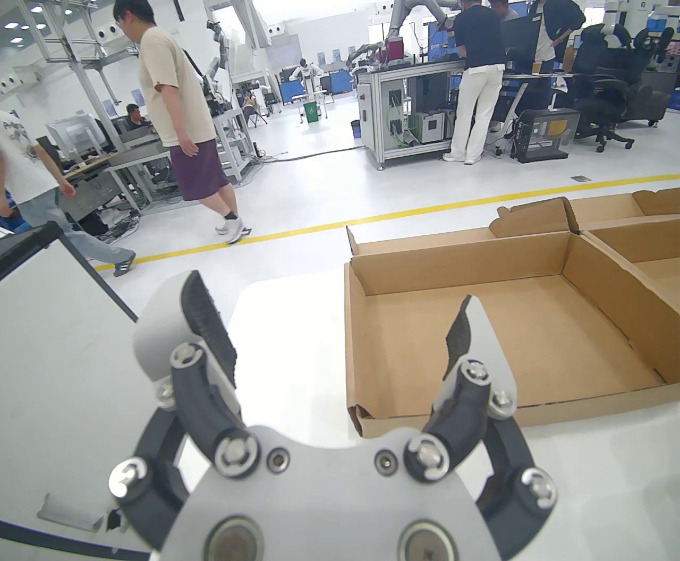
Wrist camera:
Query: How far from the camera would you say point x=307, y=271 is?
Result: 1.71m
Query: How far from the camera would you say point x=566, y=99 is?
Result: 2.34m
Query: How far from the camera would you say point x=161, y=154 is?
Result: 2.91m
